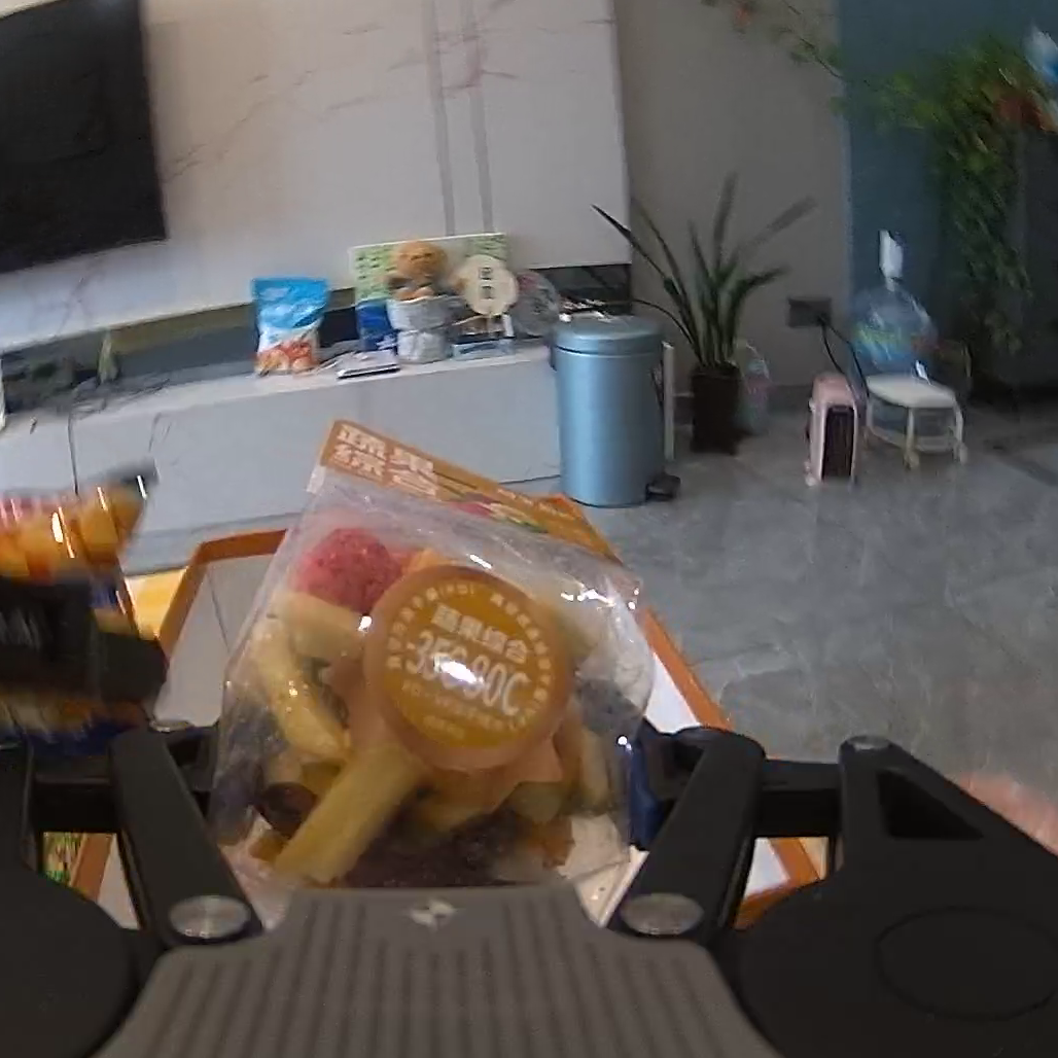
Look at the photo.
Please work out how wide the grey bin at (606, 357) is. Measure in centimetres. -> 23.6 cm
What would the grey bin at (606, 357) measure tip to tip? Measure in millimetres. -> 423 mm
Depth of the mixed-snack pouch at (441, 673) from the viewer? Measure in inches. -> 3.8 in
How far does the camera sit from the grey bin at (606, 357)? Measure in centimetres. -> 159.5 cm
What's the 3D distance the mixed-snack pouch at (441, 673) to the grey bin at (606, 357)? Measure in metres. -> 1.577 m
